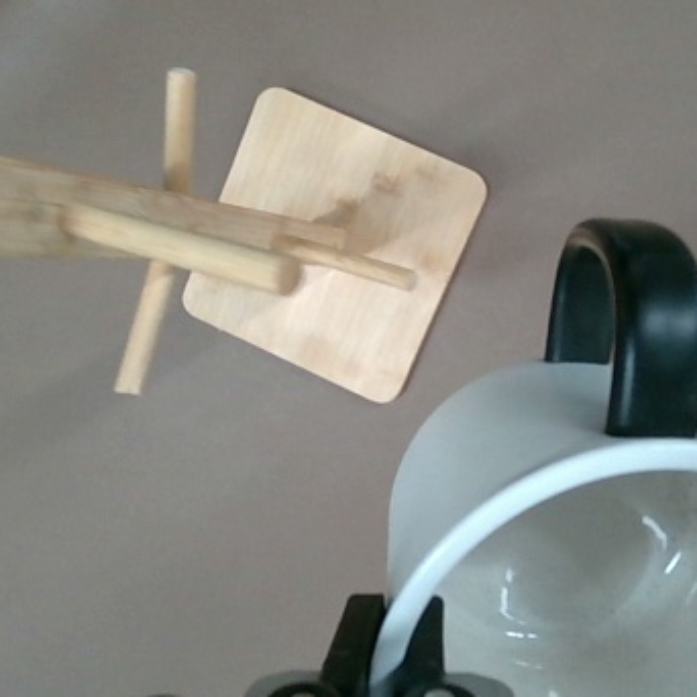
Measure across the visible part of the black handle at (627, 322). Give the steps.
Physical size ≈ 4.0 cm
Opposite edges: (624, 435), (630, 221)
Size in the image = √((630 − 624)² + (435 − 221)²) = 214 px
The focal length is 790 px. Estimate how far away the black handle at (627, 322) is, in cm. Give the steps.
Depth = focal length × physical size / size in the image = 790 × 4.0 / 214 = 14.8 cm
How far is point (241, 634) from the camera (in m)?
0.562
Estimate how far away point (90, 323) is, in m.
0.550
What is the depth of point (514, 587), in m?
0.216
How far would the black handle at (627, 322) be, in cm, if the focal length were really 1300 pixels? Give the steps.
Depth = focal length × physical size / size in the image = 1300 × 4.0 / 214 = 24.3 cm
